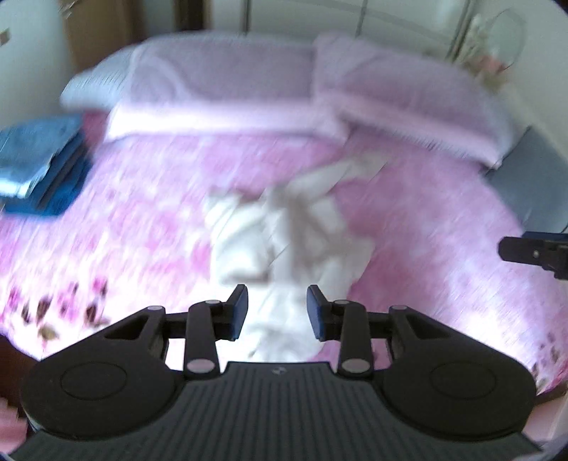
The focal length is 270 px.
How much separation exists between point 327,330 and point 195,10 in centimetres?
221.6

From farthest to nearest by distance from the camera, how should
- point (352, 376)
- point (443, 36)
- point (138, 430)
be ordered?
point (443, 36), point (352, 376), point (138, 430)

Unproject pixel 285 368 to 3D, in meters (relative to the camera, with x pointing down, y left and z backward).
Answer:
(0.036, -0.001, -0.060)

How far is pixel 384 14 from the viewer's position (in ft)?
4.555

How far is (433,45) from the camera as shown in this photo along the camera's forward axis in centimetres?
148.3

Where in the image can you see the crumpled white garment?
(284, 241)

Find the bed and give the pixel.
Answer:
(142, 220)

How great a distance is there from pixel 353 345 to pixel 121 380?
65 millimetres

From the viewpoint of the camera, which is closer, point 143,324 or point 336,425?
point 336,425

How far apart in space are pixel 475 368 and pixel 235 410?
0.062 meters

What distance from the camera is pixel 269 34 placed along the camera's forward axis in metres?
1.627

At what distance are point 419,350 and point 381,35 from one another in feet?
7.417

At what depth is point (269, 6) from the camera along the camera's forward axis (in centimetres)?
144.0

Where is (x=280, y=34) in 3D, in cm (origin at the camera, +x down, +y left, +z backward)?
(-149.9, -0.3, -161.8)

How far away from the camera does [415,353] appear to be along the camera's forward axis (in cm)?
6.0

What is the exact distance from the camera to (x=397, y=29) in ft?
4.800

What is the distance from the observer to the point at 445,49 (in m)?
1.463

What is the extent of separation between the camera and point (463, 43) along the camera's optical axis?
1199mm

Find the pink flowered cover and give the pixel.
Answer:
(426, 220)

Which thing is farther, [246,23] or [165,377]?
[246,23]
